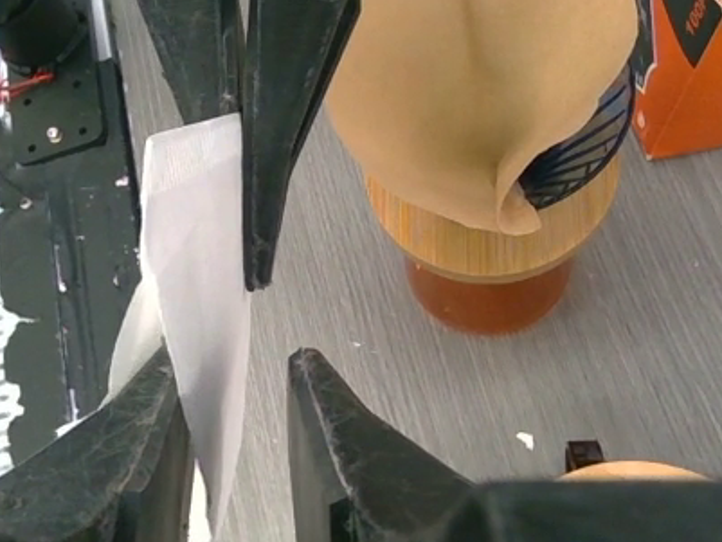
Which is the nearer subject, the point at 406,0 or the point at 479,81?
the point at 406,0

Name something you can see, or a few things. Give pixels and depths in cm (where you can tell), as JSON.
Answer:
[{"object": "amber jar", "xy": [483, 292]}, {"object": "brown filter", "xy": [474, 44], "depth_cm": 30.0}]

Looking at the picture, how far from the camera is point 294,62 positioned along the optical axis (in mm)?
149

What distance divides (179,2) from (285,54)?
0.022 meters

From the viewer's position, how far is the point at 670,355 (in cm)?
43.0

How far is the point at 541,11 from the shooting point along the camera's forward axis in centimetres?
27.4

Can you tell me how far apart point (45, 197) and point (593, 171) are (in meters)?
0.387

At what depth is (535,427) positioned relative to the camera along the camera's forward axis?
0.428 m

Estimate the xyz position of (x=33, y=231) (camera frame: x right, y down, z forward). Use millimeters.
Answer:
(-225, -27, 510)

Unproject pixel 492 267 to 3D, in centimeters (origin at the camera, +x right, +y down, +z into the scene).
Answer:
(5.0, -0.1, 31.1)

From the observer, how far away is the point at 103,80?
54.1cm

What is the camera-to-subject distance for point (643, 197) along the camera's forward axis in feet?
1.510

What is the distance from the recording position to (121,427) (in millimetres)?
97

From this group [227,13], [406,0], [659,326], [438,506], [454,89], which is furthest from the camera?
[659,326]

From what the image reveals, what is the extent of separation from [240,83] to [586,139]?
0.135m

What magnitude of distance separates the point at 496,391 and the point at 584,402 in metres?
0.045

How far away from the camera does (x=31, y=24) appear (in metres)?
0.503

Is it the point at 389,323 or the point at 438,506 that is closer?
the point at 438,506
